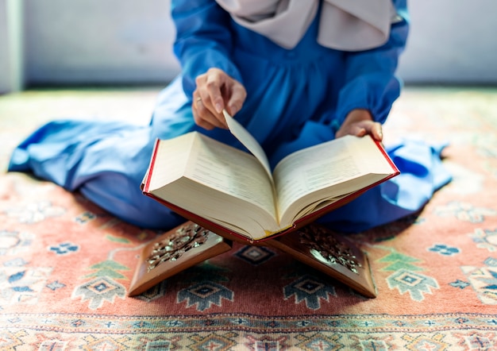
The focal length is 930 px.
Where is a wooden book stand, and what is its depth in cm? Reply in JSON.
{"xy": [293, 243], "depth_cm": 121.9}
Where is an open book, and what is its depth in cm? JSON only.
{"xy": [256, 187], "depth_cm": 119.7}
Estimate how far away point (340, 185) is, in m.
1.156
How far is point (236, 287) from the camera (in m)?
1.272
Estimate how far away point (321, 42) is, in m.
1.455
